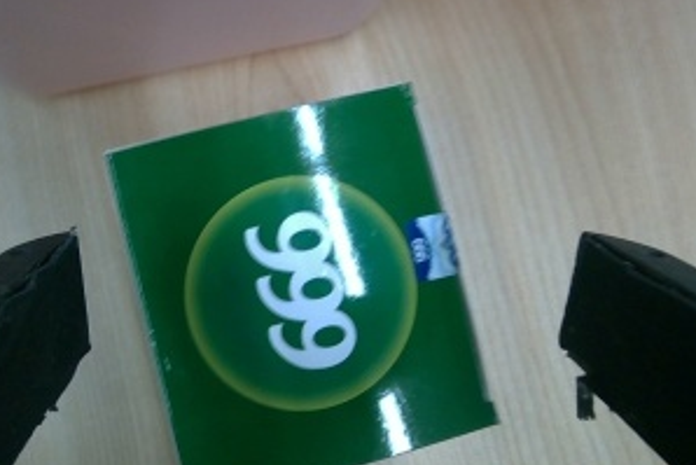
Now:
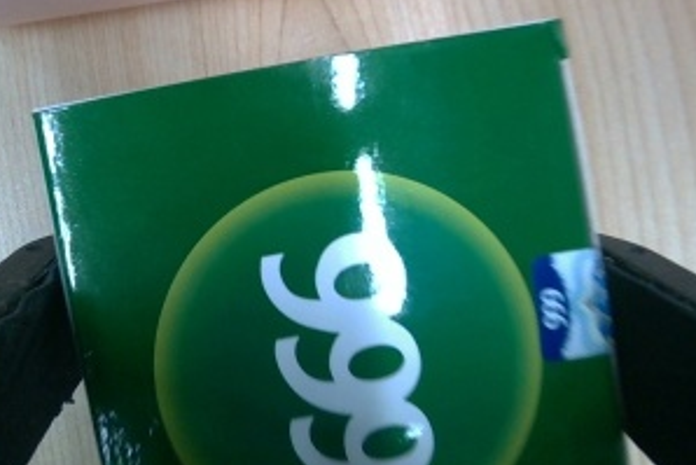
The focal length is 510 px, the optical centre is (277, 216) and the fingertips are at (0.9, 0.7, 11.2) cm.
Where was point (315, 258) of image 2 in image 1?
[277, 228]
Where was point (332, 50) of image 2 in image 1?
[288, 100]
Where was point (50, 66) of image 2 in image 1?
[79, 123]
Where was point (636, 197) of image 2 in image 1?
[520, 192]
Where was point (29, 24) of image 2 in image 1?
[63, 93]
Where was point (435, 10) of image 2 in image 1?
[361, 66]
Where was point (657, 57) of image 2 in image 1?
[524, 90]
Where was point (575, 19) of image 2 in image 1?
[463, 67]
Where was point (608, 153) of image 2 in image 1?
[498, 161]
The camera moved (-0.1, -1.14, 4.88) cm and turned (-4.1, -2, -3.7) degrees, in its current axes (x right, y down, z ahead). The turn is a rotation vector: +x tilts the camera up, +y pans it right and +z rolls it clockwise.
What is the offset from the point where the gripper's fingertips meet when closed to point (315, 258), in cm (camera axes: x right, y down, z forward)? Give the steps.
In image 1: (277, 228)
Lens distortion: small
With the camera's turn undone = (277, 228) rotated by (4.1, 2, 3.7) degrees = (295, 192)
Disparity in y = 192 − 258 = -66 px
Pixels from centre = 192 − 216 = -24 px
Depth = (focal length × move down − pixels from centre × move ahead) / disparity = (510 × (-1.14) − (-24) × 4.88) / (-66) = (-581.4 − (-117.12)) / (-66) = -464.28 / (-66) = 7.0 cm
Right of the camera = (x − centre x) × depth / focal length = (315 − 277) × 7.0 / 510 = 0.5 cm
Down from the camera = (y − centre y) × depth / focal length = (258 − 216) × 7.0 / 510 = 0.6 cm
From the fingertips = (right, down, depth) − fingertips = (0.5, 0.6, 7.0) − (0.9, 0.7, 11.2) = (-0.4, -0.1, -4.2) cm
Between the fingers? maybe
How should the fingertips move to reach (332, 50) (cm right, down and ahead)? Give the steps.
In image 1: (288, 100)
Lens distortion: small
With the camera's turn undone = (288, 100) rotated by (4.1, 2, 3.7) degrees = (315, 62)
Disparity in x = 315 − 332 = -17 px
Pixels from centre = 315 − 277 = 38 px
Depth = (focal length × move right − pixels from centre × move ahead) / disparity = (510 × (-0.1) − 38 × 4.88) / (-17) = (-51 − 185.44) / (-17) = -236.44 / (-17) = 13.9 cm
Right of the camera = (x − centre x) × depth / focal length = (332 − 277) × 13.9 / 510 = 1.5 cm
Down from the camera = (y − centre y) × depth / focal length = (50 − 216) × 13.9 / 510 = -4.5 cm
From the fingertips = (right, down, depth) − fingertips = (1.5, -4.5, 13.9) − (0.9, 0.7, 11.2) = (0.6, -5.2, 2.7) cm
Between the fingers? no
